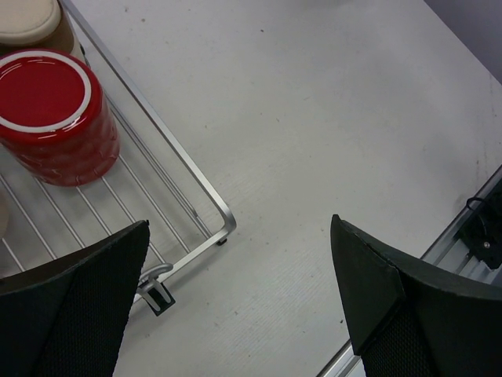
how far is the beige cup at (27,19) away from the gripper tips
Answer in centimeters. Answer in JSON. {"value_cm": 24.6}
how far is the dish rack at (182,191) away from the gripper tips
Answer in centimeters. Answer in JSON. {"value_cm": 22.5}
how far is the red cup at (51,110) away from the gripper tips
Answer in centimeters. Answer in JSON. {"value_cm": 17.5}
